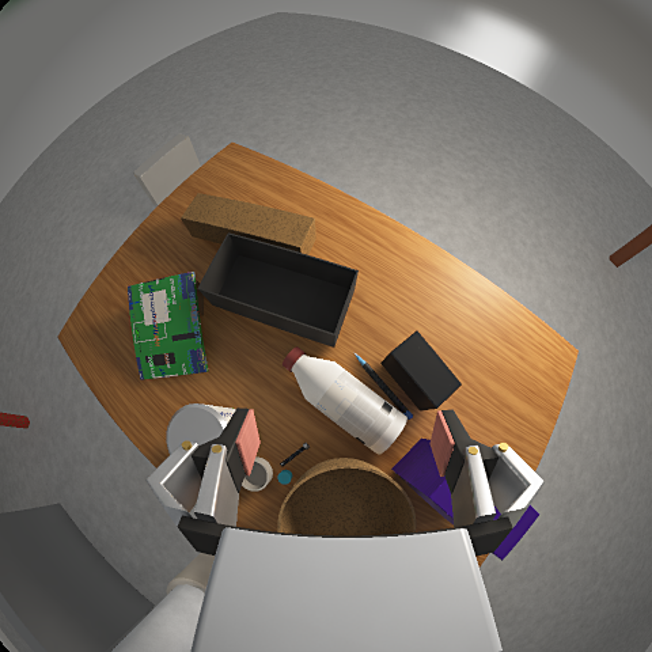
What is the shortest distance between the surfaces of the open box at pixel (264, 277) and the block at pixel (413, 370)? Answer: Around 0.064 meters
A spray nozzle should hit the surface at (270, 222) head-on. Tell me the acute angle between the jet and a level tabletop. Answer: Around 90 degrees
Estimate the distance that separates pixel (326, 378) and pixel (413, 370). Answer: Around 0.097 meters
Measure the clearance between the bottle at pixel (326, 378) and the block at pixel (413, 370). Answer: Around 0.025 meters
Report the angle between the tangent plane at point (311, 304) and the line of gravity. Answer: Around 90 degrees
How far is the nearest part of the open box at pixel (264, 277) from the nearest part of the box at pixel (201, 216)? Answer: Around 0.009 meters
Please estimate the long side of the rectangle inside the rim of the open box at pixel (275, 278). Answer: Around 0.185 meters
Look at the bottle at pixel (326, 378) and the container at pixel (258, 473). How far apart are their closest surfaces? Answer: Around 0.096 meters
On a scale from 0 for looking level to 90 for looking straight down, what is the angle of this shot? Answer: Around 72 degrees
